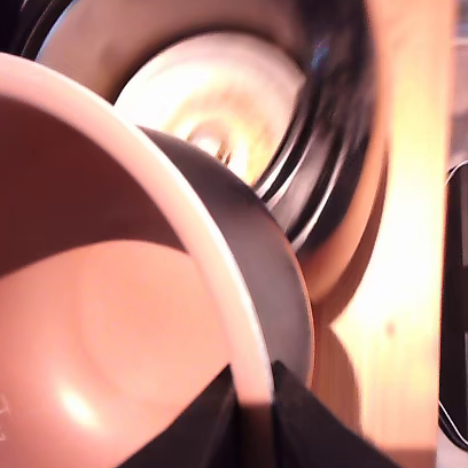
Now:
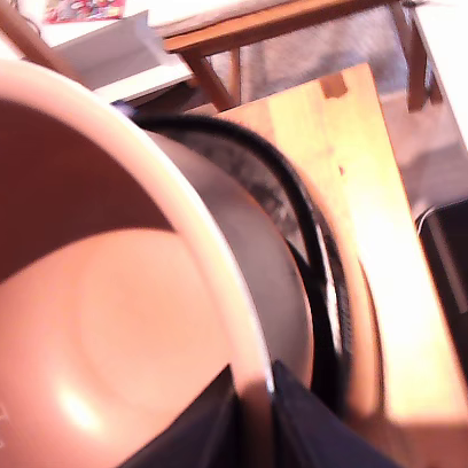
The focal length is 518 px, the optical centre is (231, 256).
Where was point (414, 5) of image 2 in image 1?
out of view
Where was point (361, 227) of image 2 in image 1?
[393, 112]
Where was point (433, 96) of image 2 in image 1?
out of view
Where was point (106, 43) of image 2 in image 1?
out of view
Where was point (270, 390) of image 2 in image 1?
moved
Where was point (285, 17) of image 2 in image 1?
out of view
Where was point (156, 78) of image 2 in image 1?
out of view
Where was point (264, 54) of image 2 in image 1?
out of view
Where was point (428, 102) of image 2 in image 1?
out of view
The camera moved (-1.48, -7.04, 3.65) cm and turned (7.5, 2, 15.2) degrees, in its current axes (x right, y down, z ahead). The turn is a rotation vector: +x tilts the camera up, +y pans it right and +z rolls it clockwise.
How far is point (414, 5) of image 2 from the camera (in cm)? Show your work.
In image 1: out of view, so can't triangulate
Estimated depth ~ 45.2 cm
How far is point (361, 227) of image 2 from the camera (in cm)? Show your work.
In image 1: (393, 112)
Lens distortion: small
With the camera's turn undone = (393, 112) rotated by (-7.5, -2, -15.2) degrees = (336, 150)
Shift in y = 150 - 227 = -77 px
Pixels from centre = 150 - 256 = -106 px
Depth = (focal length * move down - pixels from centre * move ahead) / shift = (518 * (-7.04) - (-106) * 3.65) / (-77) = (-3646.72 - (-386.9)) / (-77) = -3259.82 / (-77) = 42.3 cm
